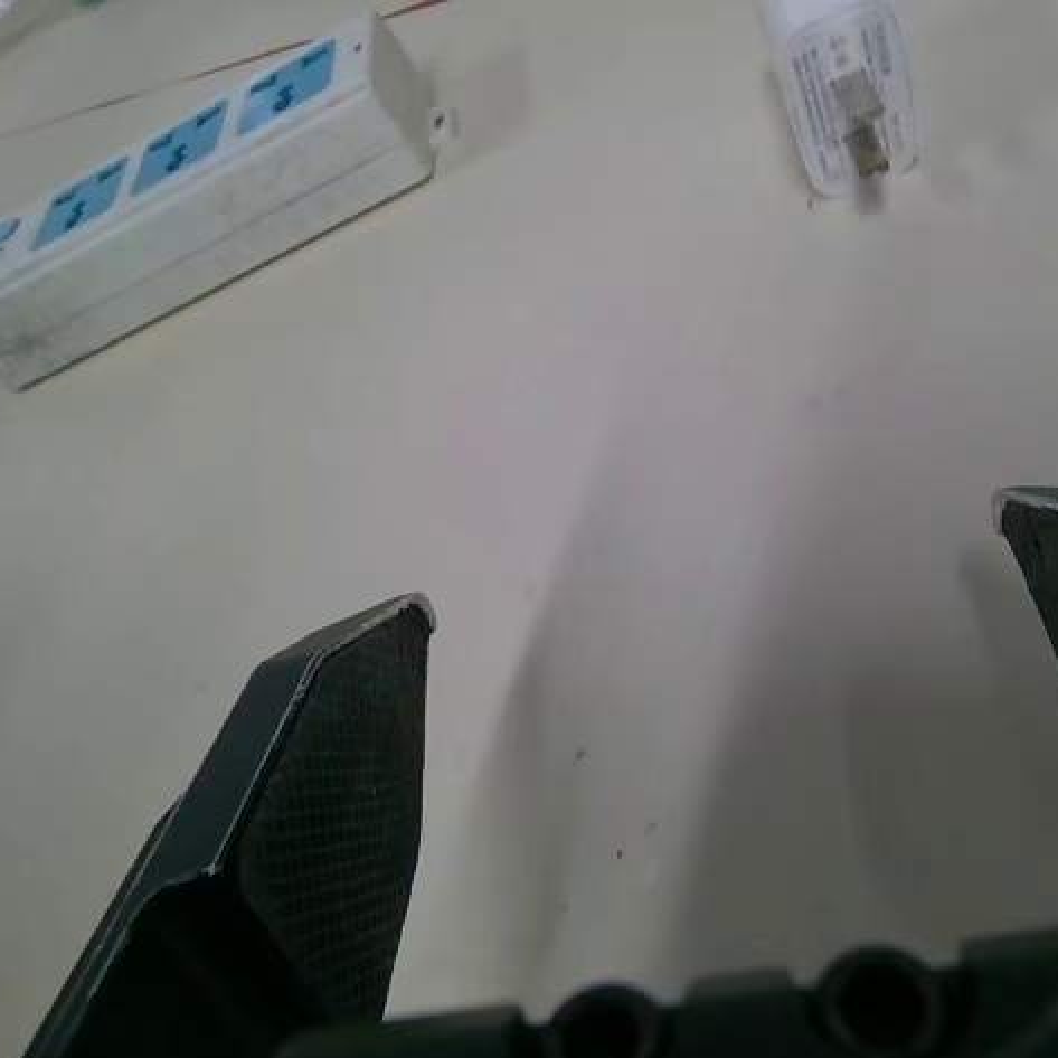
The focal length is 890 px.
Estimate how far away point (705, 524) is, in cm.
14.8
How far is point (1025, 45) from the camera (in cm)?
18.6
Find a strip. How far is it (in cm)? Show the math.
Position in the image: (164, 197)
Endpoints: (128, 152), (203, 294)
Apparent size = √((203 − 128)² + (294 − 152)²) = 161 px
True size ≈ 4.8 cm
Depth = focal length × true size / apparent size = 890 × 4.8 / 161 = 26.5 cm
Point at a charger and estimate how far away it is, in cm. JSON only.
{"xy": [839, 83], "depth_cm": 16.1}
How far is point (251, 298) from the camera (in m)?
0.250
